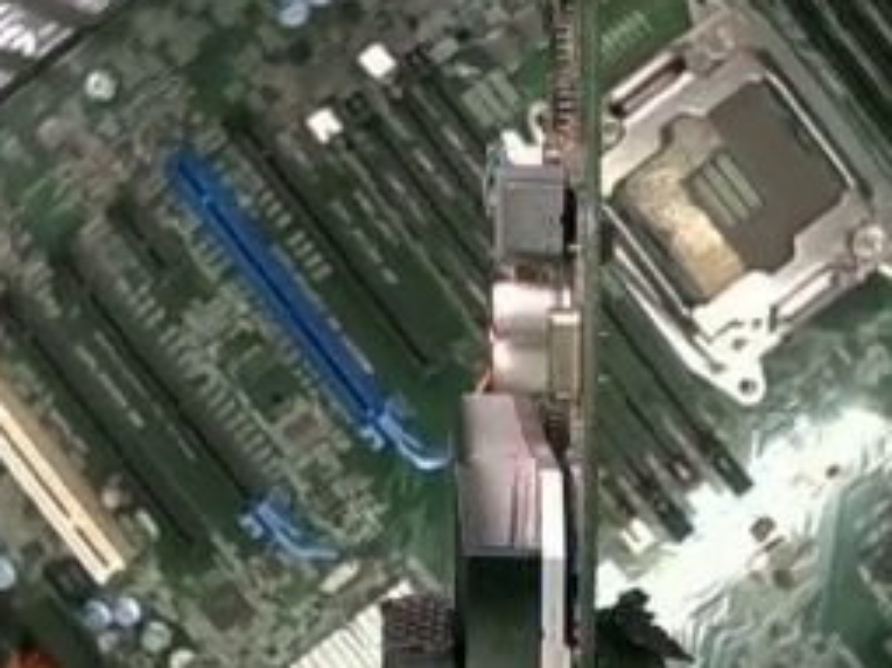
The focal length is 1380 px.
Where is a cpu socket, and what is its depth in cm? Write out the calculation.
Location: (750, 204)
Edges: (640, 72), (820, 308)
Size in the image = √((820 - 640)² + (308 - 72)²) = 297 px
Real size ≈ 8.2 cm
Depth = focal length × real size / size in the image = 1380 × 8.2 / 297 = 38.1 cm
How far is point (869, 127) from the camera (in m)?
0.383
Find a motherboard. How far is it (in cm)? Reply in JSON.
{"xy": [166, 320], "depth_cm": 38.4}
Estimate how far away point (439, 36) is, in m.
0.382
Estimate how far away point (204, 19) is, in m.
0.383
